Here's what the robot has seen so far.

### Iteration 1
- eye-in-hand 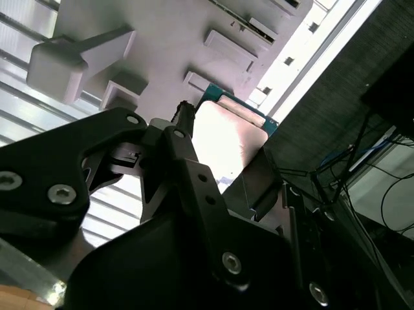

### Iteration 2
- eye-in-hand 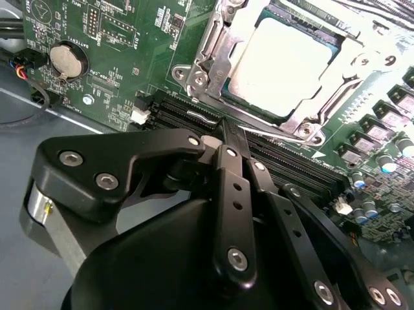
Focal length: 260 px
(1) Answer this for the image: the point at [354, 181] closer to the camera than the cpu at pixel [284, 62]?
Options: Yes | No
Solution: No
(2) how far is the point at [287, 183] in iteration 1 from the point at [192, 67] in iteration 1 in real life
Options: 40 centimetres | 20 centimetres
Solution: 20 centimetres
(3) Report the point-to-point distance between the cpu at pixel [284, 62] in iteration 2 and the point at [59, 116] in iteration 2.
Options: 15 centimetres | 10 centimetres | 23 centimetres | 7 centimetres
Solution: 15 centimetres
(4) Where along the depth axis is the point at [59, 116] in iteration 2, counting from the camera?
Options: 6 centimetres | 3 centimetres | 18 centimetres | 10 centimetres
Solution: 18 centimetres
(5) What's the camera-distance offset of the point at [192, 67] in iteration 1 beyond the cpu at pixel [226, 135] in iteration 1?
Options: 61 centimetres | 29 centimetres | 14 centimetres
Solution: 14 centimetres
